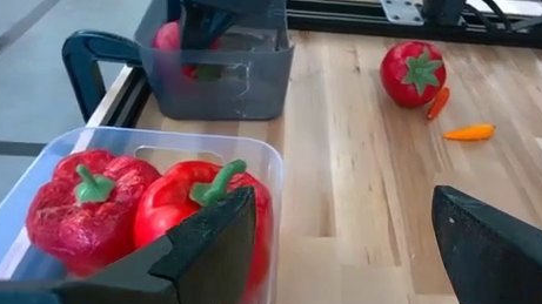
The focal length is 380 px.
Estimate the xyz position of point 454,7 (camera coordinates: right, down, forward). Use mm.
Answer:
(251, -198, 488)

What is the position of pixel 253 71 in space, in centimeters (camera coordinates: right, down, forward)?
(-1.5, -7.1, 33.5)

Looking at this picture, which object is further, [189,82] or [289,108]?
[289,108]

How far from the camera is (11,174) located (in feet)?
4.962

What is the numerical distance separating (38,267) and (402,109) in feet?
1.123

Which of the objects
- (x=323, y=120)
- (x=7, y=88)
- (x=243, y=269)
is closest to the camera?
(x=243, y=269)

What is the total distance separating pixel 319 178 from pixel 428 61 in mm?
164

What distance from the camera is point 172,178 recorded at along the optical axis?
0.703ft

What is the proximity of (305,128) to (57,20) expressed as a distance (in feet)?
8.227

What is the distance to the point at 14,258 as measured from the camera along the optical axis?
21.8 cm

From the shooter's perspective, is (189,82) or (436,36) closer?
(189,82)

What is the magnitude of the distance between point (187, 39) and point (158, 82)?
0.182 feet

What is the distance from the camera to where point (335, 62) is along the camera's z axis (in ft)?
1.527

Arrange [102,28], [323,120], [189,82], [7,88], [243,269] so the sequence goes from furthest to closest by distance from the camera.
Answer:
[102,28], [7,88], [323,120], [189,82], [243,269]

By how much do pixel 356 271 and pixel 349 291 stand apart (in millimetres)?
16

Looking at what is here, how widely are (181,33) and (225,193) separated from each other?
16.5cm

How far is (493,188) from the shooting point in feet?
1.056

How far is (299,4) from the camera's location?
21.59 inches

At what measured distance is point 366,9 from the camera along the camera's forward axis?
543 millimetres

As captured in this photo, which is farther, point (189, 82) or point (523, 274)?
point (189, 82)

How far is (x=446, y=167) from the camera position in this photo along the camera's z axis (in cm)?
34.1

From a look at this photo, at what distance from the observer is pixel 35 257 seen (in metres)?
0.245

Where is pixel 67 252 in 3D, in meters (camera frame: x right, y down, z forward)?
(-0.105, 0.053, 0.213)
